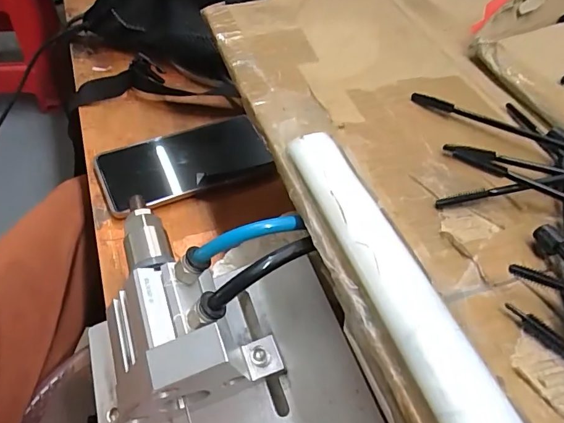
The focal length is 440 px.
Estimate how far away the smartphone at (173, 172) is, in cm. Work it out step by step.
Edges: (100, 189), (263, 138)
Actual size across the view ≈ 16.3 cm
Size in the image = √((263 − 100)² + (189 − 138)²) = 171 px
Distance from the camera = focal length × actual size / size in the image = 440 × 16.3 / 171 = 41.9 cm
